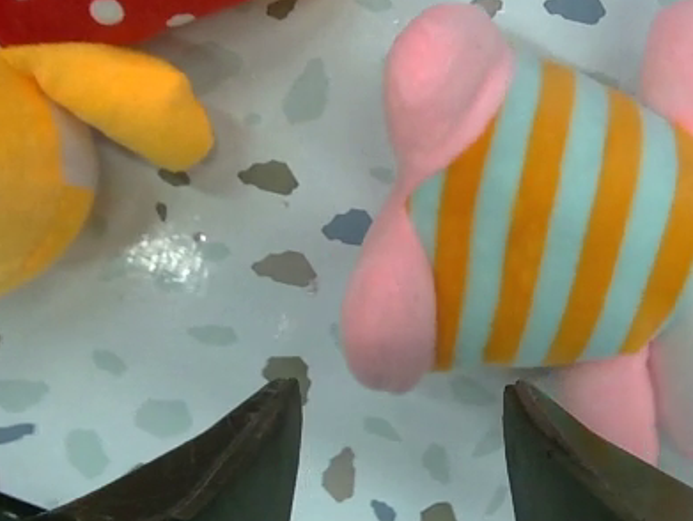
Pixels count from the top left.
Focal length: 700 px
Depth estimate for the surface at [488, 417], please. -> Around 24.4 cm
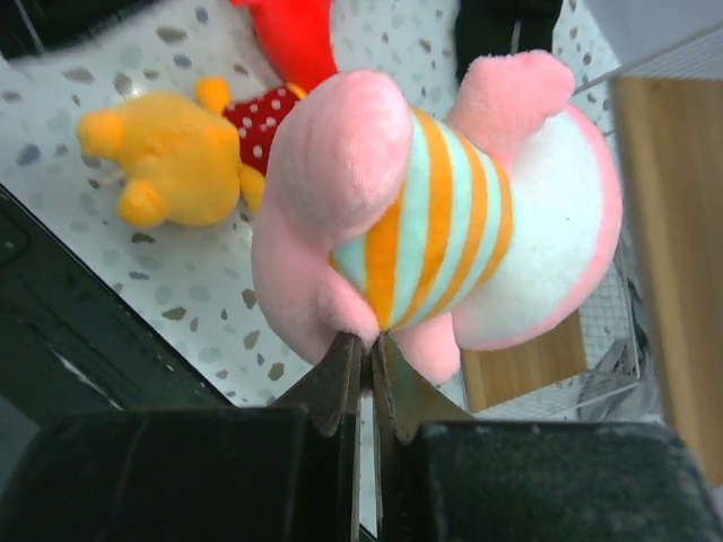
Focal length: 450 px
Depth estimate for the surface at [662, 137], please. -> Around 30.2 cm
